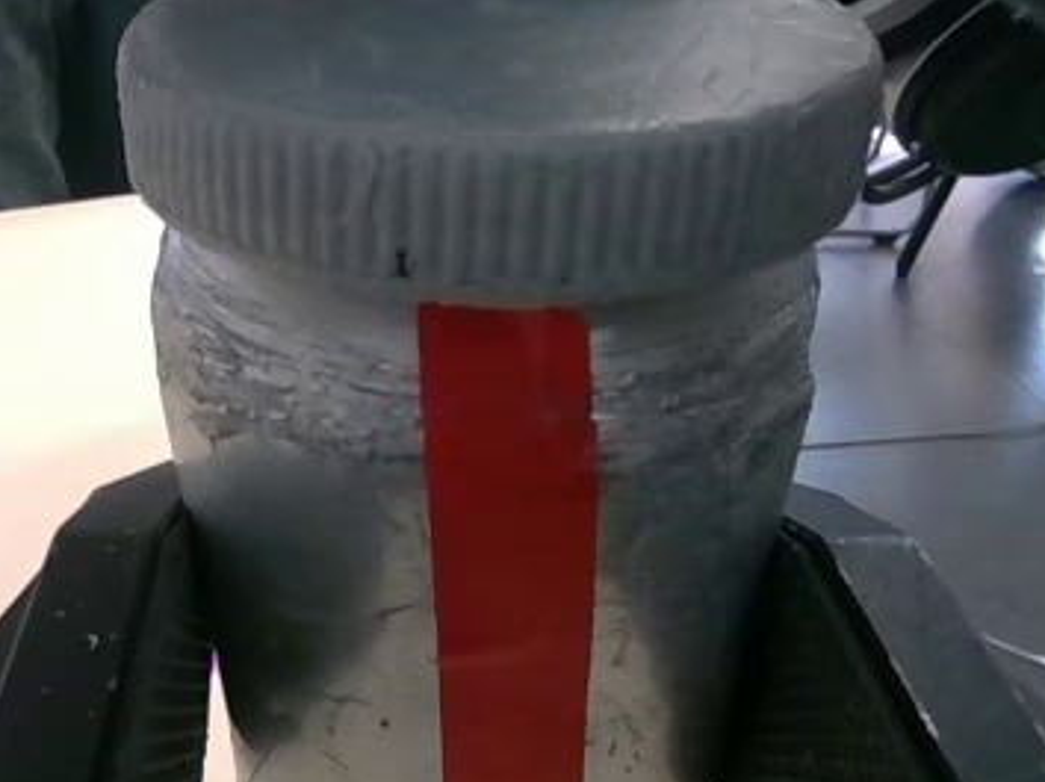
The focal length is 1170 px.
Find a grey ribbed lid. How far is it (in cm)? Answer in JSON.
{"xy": [500, 110], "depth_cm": 6.0}
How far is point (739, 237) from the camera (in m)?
0.06
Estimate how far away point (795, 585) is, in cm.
7.7
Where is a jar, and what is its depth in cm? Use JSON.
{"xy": [506, 683], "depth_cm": 7.2}
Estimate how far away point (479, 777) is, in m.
0.08
